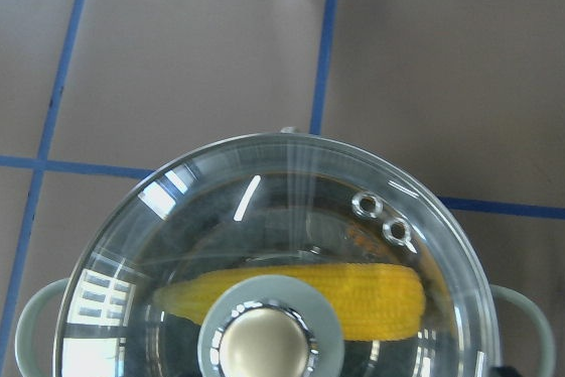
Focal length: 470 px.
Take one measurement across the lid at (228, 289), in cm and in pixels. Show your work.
True size ≈ 23.2 cm
Edge pixels: (68, 289), (489, 291)
Size in pixels = √((489 - 68)² + (291 - 289)²) = 421 px
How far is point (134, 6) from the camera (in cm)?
44.8
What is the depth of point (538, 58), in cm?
42.3
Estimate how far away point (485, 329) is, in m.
0.254
